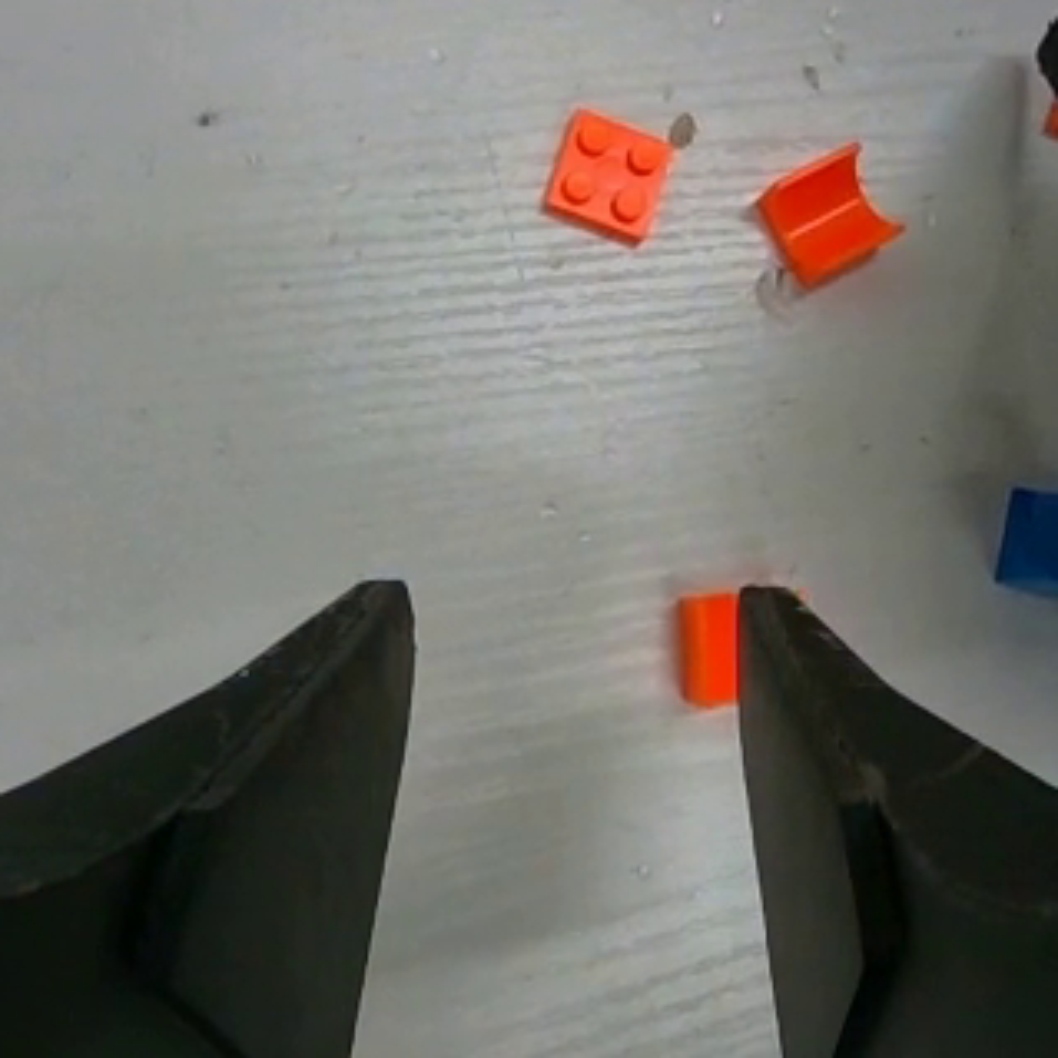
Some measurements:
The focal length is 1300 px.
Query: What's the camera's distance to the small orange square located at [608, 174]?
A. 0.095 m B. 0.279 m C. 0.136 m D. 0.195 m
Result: D. 0.195 m
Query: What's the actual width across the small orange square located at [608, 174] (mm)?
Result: 16 mm
